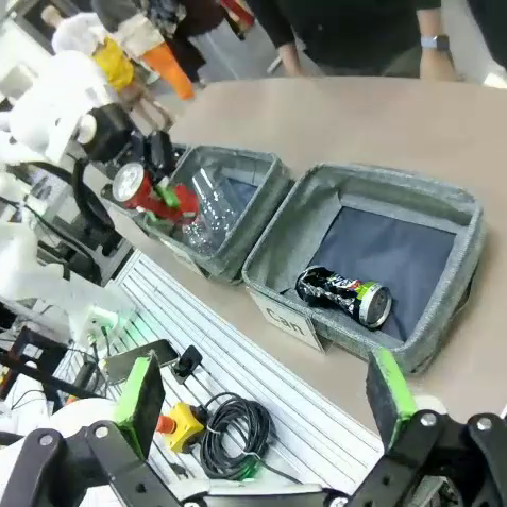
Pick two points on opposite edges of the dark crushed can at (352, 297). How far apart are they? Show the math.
Real size ≈ 13.1 cm
Endpoints: (299, 276), (389, 312)
Size in the image = √((389 - 299)² + (312 - 276)²) = 97 px
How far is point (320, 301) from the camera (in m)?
0.520
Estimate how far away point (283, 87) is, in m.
0.944
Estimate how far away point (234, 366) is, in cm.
77.4
